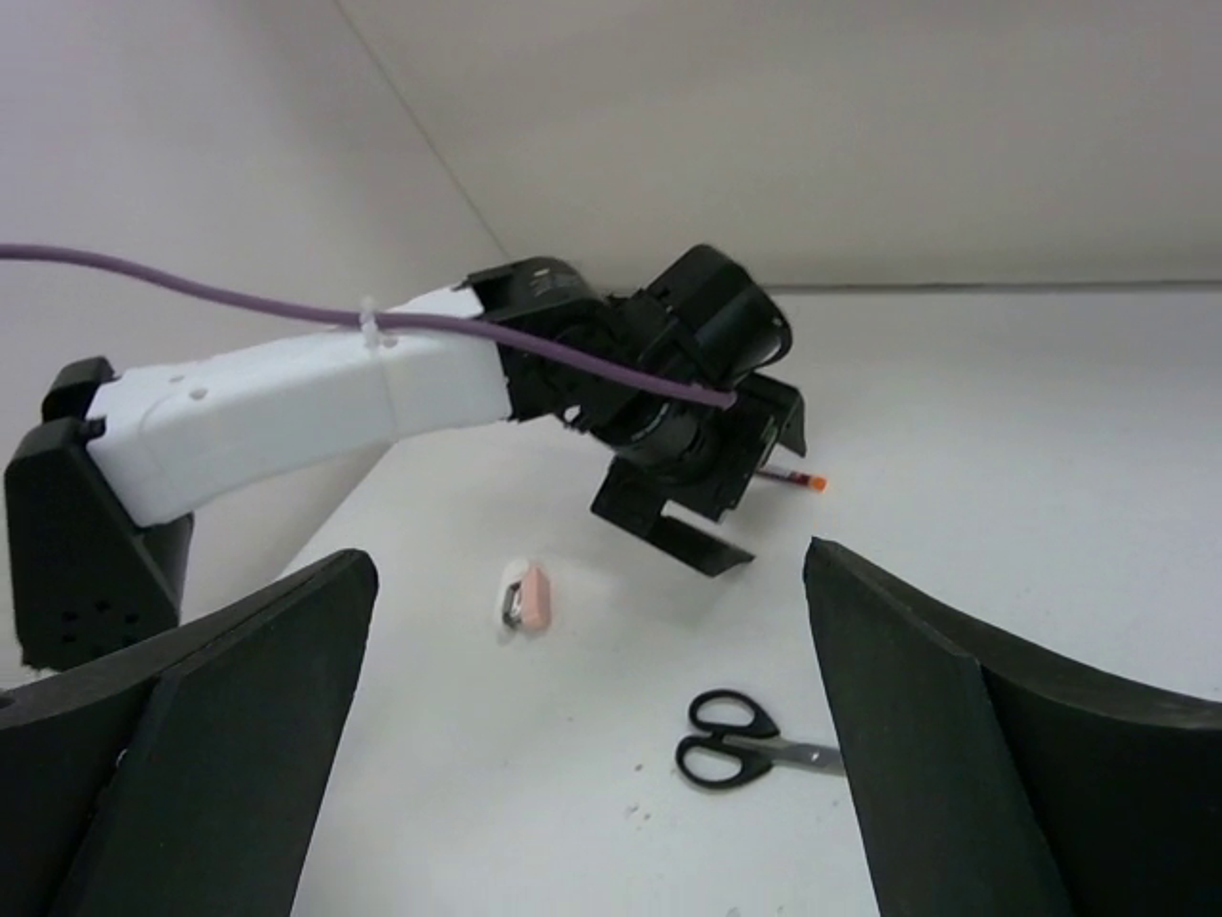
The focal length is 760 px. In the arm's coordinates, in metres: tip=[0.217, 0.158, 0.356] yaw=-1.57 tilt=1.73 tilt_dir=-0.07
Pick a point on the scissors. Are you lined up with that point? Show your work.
Scissors: pixel (757, 746)
Spot straight below the gripper: below the image
Offset right in the image ~ -0.053 m
Offset up in the image ~ 0.142 m
Image right, in the arm's axes = (cos(yaw), sin(yaw)) = (cos(-1.57), sin(-1.57)) = (0.001, -1.000)
Image up, in the arm's axes = (-sin(yaw), cos(yaw)) = (1.000, 0.001)
Move = offset right * image right + offset up * image up = -0.053 * (0.001, -1.000) + 0.142 * (1.000, 0.001) = (0.142, 0.053) m
New position = tip + move = (0.217, 0.158) + (0.142, 0.053) = (0.359, 0.211) m
Length of the move = sqrt(0.142**2 + 0.053**2) = 0.152 m
Lined up (within 0.02 m)? 0.152 >= 0.02, so no
